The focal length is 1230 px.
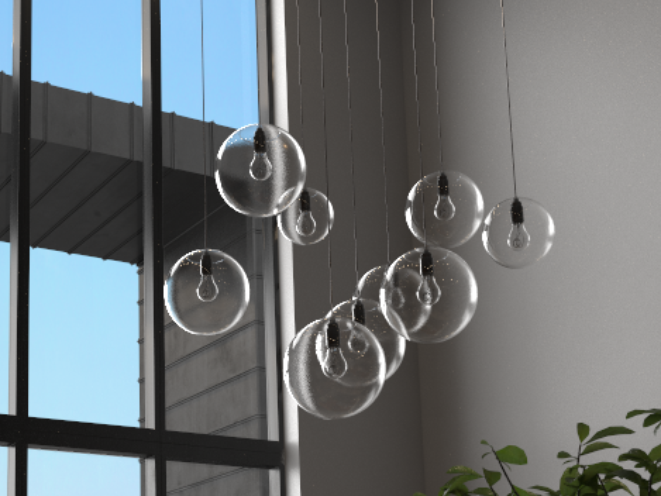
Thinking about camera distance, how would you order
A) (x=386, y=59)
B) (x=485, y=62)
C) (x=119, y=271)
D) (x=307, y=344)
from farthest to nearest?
(x=386, y=59)
(x=485, y=62)
(x=119, y=271)
(x=307, y=344)

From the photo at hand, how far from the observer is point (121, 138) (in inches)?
303

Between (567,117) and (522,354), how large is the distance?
1.36 meters

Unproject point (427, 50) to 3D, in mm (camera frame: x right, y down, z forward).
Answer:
(628, -1286, 8672)

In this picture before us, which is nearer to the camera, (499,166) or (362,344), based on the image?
(362,344)

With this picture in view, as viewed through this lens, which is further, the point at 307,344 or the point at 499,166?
the point at 499,166

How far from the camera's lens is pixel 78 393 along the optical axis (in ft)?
22.8

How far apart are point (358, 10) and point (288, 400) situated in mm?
2819

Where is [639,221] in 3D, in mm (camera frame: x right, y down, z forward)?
(1615, -115, 6834)

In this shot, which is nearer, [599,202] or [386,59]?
[599,202]

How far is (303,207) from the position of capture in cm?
364

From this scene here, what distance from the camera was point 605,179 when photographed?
7.10 meters

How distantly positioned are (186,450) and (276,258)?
4.79ft

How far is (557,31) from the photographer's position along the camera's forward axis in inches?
301

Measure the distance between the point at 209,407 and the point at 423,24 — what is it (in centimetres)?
307

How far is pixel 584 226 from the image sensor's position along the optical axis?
7.16 m

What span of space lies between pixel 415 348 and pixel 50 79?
285 cm

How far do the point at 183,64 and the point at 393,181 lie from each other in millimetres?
1583

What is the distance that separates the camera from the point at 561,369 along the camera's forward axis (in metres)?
7.08

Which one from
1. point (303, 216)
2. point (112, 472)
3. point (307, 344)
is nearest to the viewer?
point (307, 344)

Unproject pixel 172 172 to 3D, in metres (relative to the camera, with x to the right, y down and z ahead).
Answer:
(-0.99, -0.46, 7.83)

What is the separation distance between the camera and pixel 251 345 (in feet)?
25.5

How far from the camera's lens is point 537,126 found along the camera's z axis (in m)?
7.63
